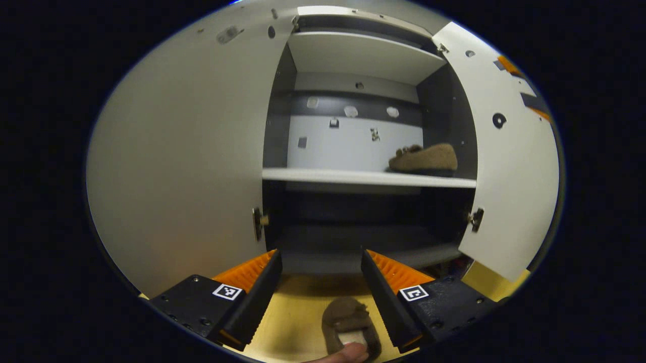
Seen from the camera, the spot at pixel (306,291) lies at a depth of 29 centimetres.
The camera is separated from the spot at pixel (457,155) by 31 centimetres.
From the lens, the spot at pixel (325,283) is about 32 centimetres away.
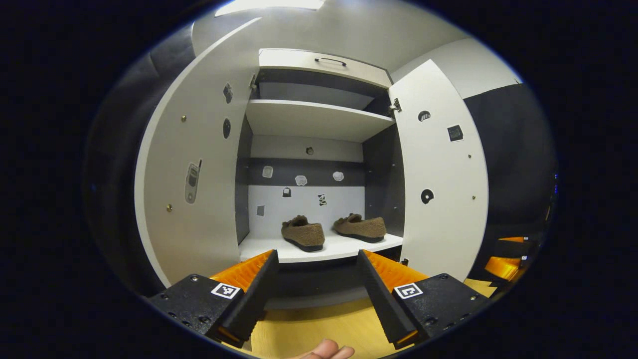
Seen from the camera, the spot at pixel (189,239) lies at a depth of 12 centimetres.
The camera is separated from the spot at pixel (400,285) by 7 centimetres.
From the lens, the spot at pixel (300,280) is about 48 centimetres away.
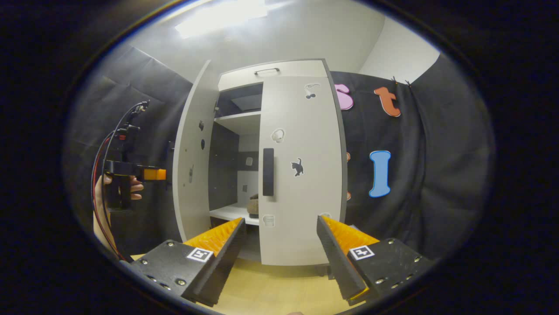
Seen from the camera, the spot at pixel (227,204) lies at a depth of 64 centimetres.
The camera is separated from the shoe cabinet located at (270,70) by 48 centimetres.
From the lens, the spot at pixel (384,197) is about 66 centimetres away.
